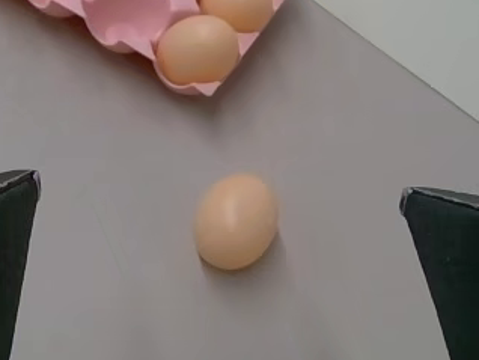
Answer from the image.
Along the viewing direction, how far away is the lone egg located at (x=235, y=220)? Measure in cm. 26
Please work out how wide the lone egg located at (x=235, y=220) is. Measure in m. 0.04
